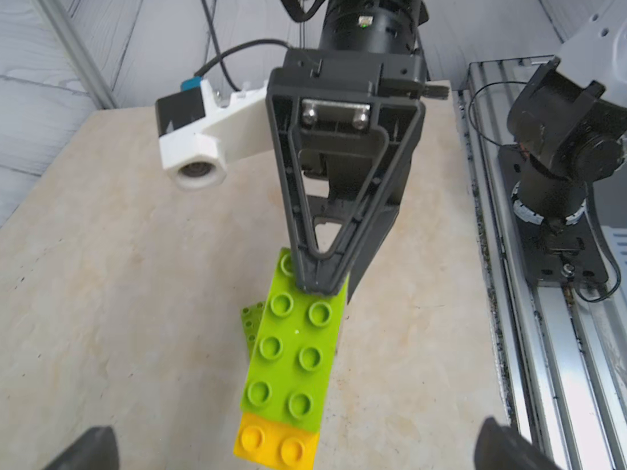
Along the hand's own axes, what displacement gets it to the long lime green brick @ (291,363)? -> You'd move 0.1 in right, 1.1 in down and 1.9 in forward.
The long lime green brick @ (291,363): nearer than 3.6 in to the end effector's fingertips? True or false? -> True.
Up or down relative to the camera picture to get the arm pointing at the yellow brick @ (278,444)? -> I'd say down.
